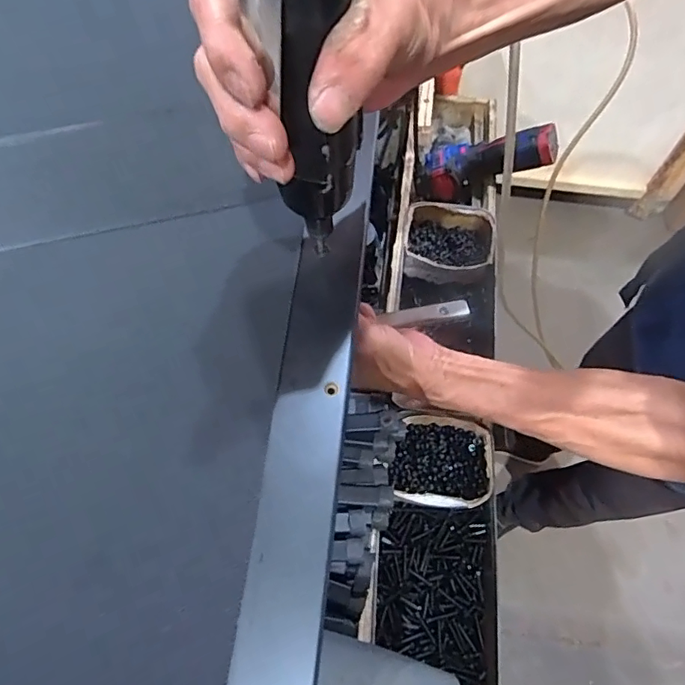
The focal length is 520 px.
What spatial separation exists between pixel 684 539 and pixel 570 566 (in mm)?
275

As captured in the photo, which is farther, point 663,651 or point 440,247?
point 663,651

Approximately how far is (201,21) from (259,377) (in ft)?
0.614

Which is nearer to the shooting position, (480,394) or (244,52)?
(244,52)

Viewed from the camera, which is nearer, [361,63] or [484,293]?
[361,63]

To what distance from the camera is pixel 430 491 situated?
0.590m

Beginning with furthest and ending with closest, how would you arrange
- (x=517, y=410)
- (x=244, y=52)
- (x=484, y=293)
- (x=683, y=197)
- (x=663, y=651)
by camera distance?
(x=683, y=197) > (x=663, y=651) > (x=484, y=293) > (x=517, y=410) > (x=244, y=52)

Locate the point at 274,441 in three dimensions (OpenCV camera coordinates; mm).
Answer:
(-42, 62, 316)

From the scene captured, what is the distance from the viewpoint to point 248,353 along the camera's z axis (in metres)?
0.337

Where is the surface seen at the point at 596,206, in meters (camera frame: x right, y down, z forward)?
(0.714, -0.374, 1.511)

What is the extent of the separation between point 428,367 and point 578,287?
1.212 m

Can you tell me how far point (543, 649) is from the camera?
3.323 ft

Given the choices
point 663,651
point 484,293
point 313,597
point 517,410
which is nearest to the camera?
point 313,597

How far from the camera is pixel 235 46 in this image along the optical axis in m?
0.211

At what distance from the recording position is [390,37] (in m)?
0.225

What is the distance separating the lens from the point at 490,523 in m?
0.569

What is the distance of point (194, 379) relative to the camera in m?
0.323

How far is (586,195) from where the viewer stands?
4.950ft

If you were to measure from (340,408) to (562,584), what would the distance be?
40.62 inches

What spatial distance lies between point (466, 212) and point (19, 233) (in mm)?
565

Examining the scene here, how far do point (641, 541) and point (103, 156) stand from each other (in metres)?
1.288

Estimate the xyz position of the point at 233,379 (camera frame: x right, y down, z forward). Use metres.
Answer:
(-0.069, 0.024, 0.327)

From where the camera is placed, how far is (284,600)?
27.6cm
